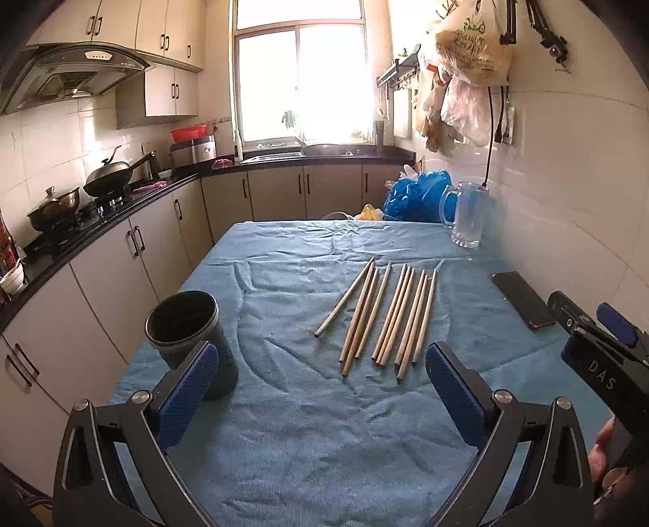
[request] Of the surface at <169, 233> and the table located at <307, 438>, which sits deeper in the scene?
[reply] The surface at <169, 233>
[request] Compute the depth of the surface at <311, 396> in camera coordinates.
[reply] 0.247 m
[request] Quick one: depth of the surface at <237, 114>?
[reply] 1.775 m
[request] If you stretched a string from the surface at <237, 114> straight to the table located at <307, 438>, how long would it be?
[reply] 2.315 m
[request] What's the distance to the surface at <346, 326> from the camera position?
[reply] 0.341 m
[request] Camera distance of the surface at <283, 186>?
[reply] 1.532 m
